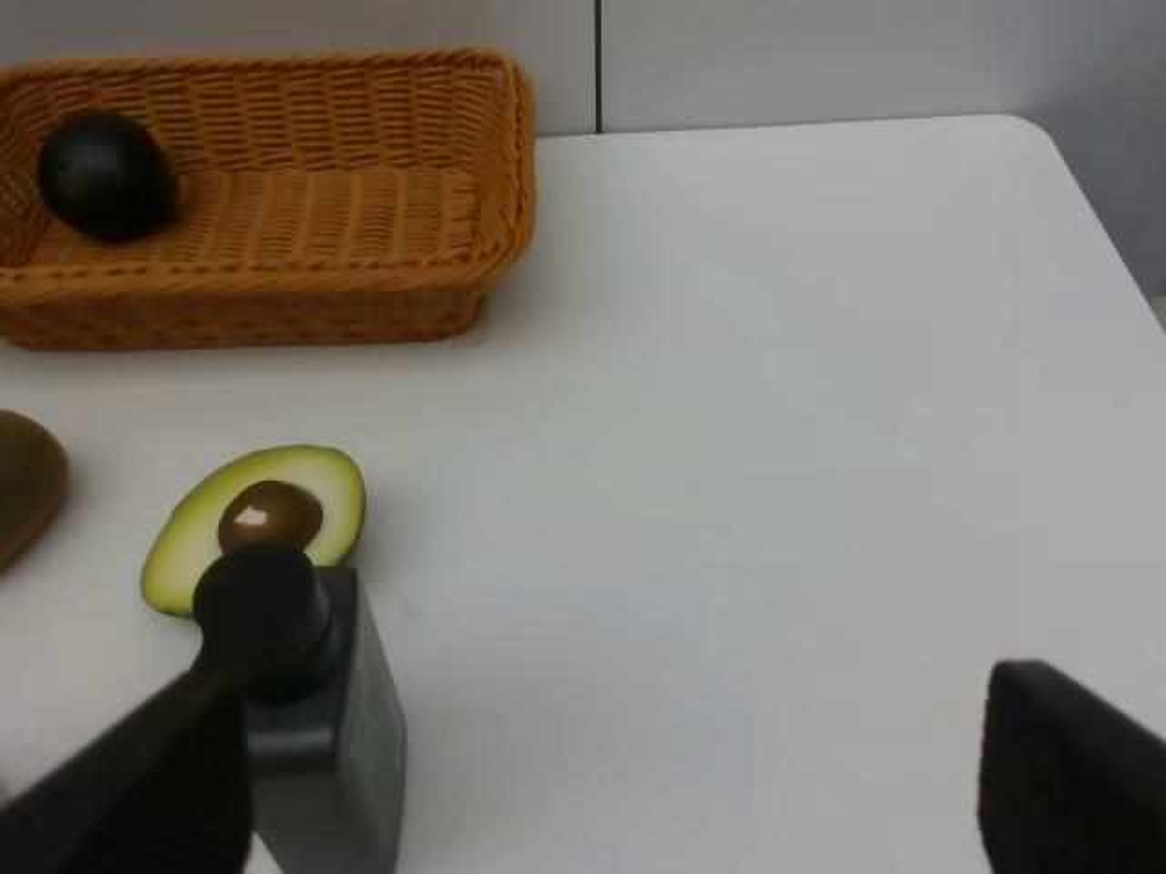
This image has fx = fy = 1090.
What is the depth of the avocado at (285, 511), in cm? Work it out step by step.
True size ≈ 8.8 cm
Opposite edges: (146, 560), (363, 485)
Size in the image = sqrt((363 - 146)^2 + (560 - 485)^2) = 230 px
Depth = focal length * true size / size in the image = 1090 * 8.8 / 230 = 41.7 cm
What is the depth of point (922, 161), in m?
0.65
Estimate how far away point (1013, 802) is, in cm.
11.0
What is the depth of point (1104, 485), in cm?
48.2
